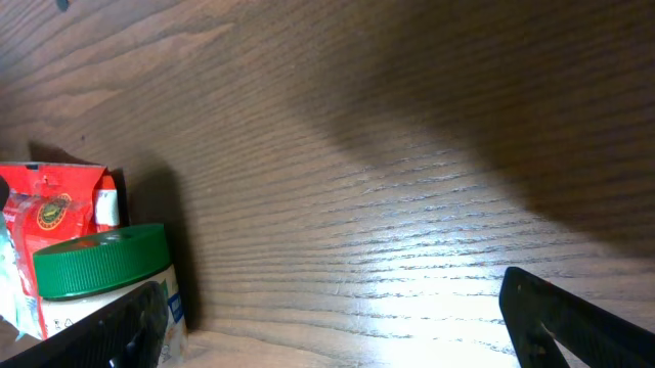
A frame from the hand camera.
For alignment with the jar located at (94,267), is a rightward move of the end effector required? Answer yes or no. no
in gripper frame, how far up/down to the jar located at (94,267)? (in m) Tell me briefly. Move 0.038m down.
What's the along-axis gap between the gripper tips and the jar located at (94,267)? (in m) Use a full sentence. The jar located at (94,267) lies ahead of the gripper tips, along the gripper axis, by 0.061m.
